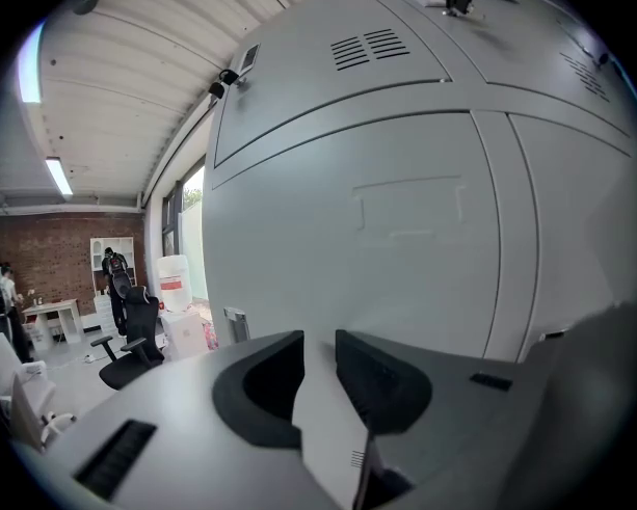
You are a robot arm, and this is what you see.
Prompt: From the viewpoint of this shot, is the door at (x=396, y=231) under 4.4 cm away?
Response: No

